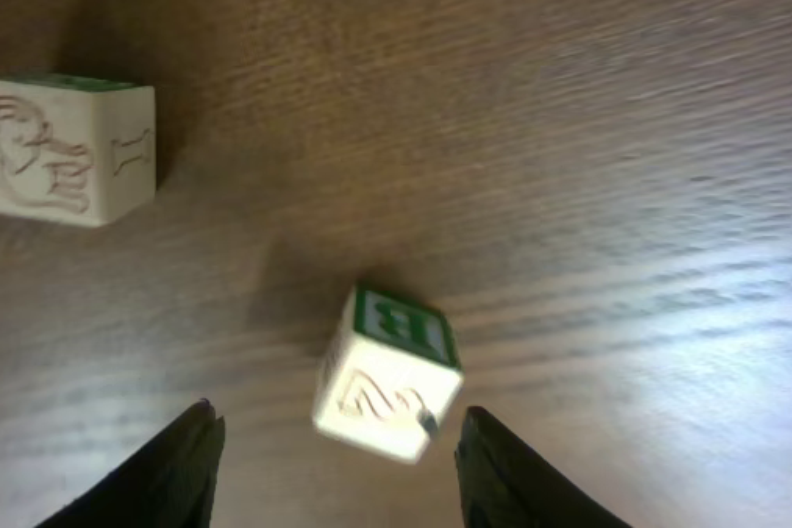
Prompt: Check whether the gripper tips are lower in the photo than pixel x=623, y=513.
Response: no

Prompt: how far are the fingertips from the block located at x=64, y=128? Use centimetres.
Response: 8.5

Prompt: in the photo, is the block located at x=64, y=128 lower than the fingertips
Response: no

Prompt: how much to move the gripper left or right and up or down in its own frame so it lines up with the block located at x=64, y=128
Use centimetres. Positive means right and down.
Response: -5.9, -4.9

